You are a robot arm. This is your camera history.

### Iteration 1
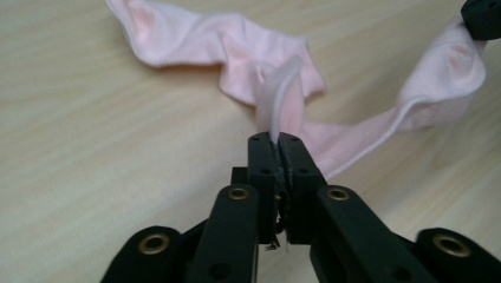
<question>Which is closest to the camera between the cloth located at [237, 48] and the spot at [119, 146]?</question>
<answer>Pretty sure it's the spot at [119, 146].</answer>

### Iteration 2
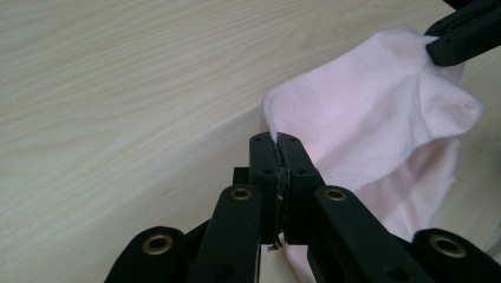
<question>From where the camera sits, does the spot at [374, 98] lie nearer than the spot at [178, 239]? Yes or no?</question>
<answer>no</answer>
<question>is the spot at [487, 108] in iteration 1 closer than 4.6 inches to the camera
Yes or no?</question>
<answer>no</answer>
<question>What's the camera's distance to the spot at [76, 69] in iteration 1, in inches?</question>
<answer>Roughly 7.1 inches.</answer>
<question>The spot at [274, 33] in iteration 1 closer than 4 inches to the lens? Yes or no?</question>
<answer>no</answer>
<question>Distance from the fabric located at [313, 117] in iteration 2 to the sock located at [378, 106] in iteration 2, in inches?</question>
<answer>It comes to 1.7 inches.</answer>
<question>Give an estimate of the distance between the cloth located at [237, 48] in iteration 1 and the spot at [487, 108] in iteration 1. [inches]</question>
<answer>Best guess: 7.9 inches.</answer>
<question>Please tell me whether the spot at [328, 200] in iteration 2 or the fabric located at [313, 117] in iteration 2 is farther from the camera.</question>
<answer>It would be the fabric located at [313, 117] in iteration 2.</answer>
